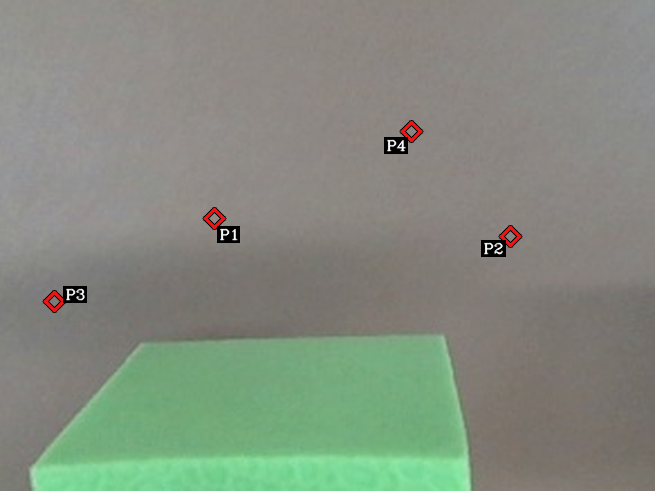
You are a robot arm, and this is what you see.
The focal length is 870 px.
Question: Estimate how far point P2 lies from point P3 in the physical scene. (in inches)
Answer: 6.5 inches

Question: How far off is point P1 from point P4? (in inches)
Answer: 2.9 inches

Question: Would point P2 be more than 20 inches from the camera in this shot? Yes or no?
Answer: no

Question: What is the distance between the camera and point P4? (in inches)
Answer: 11.3 inches

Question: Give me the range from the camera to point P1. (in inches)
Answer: 11.9 inches

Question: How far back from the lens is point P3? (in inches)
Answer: 12.5 inches

